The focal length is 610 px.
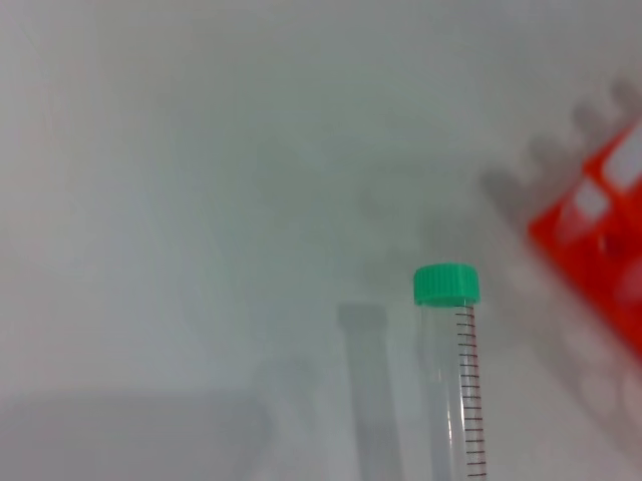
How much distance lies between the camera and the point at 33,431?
0.701 feet

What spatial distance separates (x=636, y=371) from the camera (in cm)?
27.2

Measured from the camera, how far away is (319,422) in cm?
23.4

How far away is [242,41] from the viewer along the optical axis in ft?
1.050

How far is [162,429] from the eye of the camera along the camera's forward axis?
22.2cm

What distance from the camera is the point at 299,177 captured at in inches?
11.29

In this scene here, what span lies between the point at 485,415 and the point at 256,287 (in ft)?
0.349

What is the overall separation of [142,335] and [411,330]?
0.110m

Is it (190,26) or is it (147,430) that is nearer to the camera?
(147,430)

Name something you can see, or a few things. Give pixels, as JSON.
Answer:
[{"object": "tube", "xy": [448, 372]}]

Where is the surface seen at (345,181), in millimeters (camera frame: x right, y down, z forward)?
(15, -29, 291)

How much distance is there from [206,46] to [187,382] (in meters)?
0.174

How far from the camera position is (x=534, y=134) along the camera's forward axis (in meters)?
0.329

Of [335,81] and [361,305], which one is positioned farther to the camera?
[335,81]

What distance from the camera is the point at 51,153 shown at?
268 mm

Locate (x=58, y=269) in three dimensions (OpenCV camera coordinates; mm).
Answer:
(-101, 10, 243)

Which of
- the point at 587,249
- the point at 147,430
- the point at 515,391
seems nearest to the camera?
the point at 147,430

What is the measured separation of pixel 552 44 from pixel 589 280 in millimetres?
161
